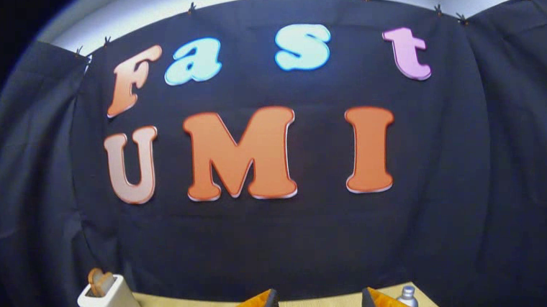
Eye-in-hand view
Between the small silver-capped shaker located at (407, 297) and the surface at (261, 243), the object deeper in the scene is the surface at (261, 243).
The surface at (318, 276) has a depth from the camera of 71.4 centimetres.
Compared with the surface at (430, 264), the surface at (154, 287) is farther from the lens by 15.1 centimetres.
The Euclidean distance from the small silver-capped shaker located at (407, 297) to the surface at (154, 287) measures 100.2 centimetres.
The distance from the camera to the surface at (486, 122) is 67.2 centimetres.
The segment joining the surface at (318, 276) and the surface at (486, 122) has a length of 98.6 centimetres.
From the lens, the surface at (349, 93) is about 72.9 centimetres away.
